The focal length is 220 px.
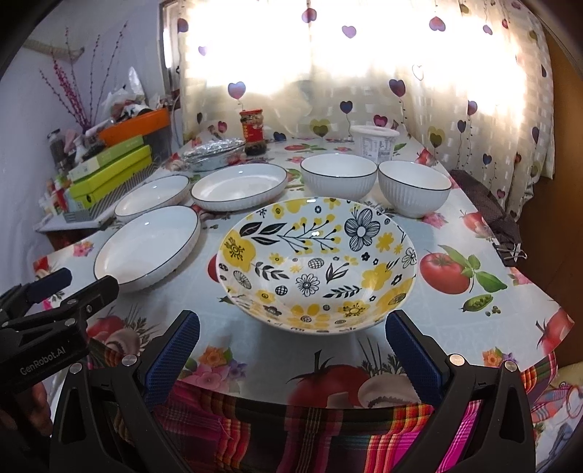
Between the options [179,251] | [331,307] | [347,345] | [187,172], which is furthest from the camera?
[187,172]

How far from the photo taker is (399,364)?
0.146 metres

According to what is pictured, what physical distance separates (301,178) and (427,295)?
32.4 centimetres

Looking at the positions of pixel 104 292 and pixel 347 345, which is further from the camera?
pixel 347 345

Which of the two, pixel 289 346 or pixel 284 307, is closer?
pixel 289 346

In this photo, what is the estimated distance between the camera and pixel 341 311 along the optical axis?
0.186 metres

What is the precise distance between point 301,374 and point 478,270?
244 millimetres

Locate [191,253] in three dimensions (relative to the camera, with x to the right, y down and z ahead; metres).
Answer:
(-0.131, 0.007, 0.276)

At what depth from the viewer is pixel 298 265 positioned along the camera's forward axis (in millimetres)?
234

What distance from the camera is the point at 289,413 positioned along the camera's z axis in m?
0.127

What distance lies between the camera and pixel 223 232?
30.7 centimetres

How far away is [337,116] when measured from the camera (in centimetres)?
63.9

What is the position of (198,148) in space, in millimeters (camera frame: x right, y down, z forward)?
(-278, -298, 588)

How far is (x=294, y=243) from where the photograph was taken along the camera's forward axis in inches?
10.17

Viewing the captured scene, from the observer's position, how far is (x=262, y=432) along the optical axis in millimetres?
119

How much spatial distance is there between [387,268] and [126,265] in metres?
0.333

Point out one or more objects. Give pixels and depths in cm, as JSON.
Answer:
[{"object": "yellow flowered bowl", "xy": [317, 262], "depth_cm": 23.5}, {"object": "far-middle plate", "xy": [239, 185], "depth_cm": 42.7}]

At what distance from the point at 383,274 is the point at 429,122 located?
0.687 m
